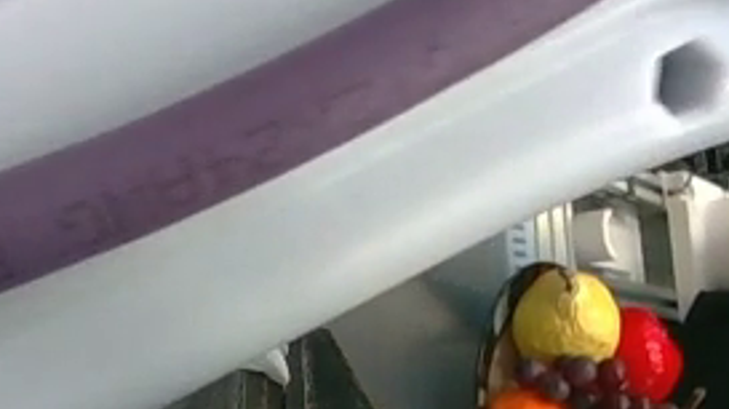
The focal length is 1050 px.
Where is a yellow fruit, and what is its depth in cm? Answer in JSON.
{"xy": [570, 314], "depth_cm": 69.5}
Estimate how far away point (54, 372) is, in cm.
8.5
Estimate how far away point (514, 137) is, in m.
0.084
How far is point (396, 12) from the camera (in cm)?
7.1
